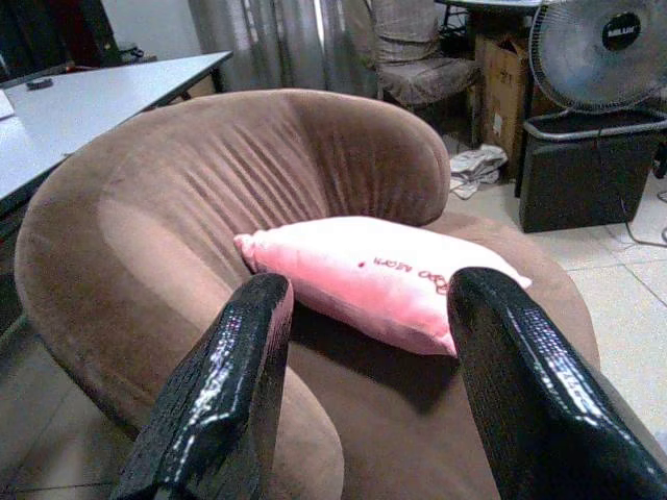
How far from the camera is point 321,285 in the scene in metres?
0.588

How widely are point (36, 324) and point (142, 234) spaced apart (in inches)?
5.44

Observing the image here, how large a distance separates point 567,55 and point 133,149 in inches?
48.90

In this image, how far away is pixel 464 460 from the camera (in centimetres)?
49.4

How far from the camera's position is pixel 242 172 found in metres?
0.734

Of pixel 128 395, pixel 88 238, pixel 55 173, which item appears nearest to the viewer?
pixel 128 395

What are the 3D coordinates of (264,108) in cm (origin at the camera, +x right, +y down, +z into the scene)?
(-13.4, -26.9, 82.1)

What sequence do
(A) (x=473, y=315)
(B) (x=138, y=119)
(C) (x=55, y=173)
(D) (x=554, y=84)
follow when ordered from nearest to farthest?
(A) (x=473, y=315) → (C) (x=55, y=173) → (B) (x=138, y=119) → (D) (x=554, y=84)

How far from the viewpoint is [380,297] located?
53.2 centimetres

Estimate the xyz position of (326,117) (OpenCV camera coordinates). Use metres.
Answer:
(-0.015, -0.266, 0.864)

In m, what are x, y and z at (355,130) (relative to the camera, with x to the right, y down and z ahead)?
(0.044, -0.241, 0.869)

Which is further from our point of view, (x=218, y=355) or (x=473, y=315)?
(x=473, y=315)

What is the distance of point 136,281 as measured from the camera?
1.359 ft

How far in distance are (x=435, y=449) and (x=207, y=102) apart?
665mm

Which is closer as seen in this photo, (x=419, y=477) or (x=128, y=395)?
(x=128, y=395)

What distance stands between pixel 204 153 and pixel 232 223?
4.85 inches

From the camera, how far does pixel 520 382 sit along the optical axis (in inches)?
2.63

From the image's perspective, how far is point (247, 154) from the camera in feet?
2.486

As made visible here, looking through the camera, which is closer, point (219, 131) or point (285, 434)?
point (285, 434)

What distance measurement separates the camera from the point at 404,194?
3.000 feet

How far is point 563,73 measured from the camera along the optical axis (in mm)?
1277

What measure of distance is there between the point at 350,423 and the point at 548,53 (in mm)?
1248

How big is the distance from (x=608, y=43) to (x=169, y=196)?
1.292 meters
